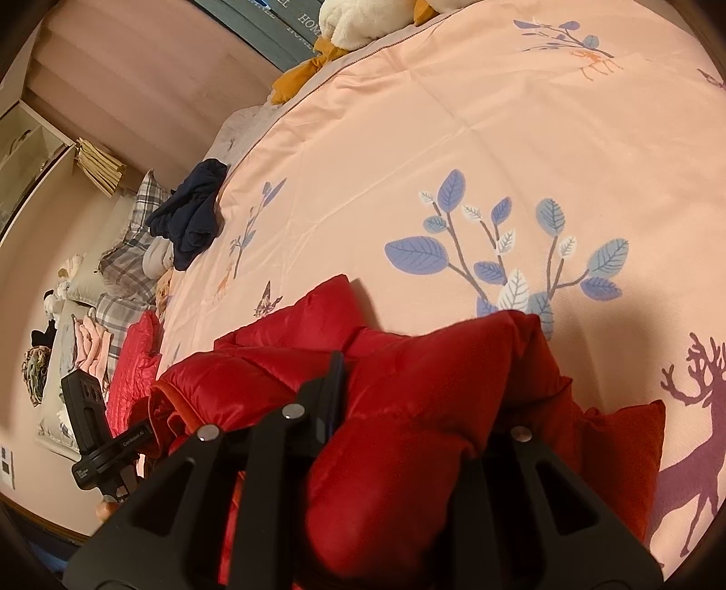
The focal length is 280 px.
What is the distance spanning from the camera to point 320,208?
0.319 m

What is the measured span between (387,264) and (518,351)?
136 mm

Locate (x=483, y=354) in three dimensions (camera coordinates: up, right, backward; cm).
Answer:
(-2.0, 3.6, -7.8)

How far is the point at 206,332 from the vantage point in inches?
15.88

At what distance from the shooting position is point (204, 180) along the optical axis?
578 millimetres

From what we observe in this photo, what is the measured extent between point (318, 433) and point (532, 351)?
0.249 feet

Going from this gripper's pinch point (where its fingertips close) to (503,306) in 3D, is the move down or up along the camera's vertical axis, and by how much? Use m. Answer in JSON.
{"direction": "up", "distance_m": 0.027}

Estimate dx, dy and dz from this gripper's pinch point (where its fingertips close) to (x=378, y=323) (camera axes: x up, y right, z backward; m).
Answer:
(0.013, 0.009, -0.060)

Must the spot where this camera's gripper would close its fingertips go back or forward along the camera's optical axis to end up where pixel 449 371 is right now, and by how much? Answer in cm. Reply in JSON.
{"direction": "back", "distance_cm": 5.5}

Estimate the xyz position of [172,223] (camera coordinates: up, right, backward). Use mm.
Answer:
(179, -518, -615)

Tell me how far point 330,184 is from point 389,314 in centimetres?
21.5

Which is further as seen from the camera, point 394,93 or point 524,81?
point 394,93

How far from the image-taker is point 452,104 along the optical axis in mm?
244

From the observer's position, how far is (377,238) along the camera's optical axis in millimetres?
229

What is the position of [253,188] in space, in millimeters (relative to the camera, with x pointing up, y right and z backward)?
(224, -244, -562)

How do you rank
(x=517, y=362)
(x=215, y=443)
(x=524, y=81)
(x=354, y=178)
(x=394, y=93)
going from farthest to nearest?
(x=394, y=93), (x=354, y=178), (x=524, y=81), (x=517, y=362), (x=215, y=443)

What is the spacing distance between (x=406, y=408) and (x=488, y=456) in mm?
33

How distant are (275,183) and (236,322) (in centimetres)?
28.6

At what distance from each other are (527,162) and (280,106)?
0.801 m

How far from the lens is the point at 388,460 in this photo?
0.175 ft

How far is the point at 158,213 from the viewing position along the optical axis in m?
0.626

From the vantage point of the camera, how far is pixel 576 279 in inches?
4.43

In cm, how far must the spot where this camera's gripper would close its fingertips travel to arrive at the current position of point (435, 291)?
7.0

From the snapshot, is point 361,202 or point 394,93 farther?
point 394,93

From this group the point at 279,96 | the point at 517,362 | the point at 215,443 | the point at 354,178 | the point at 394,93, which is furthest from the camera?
the point at 279,96

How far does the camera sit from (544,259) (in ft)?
0.424
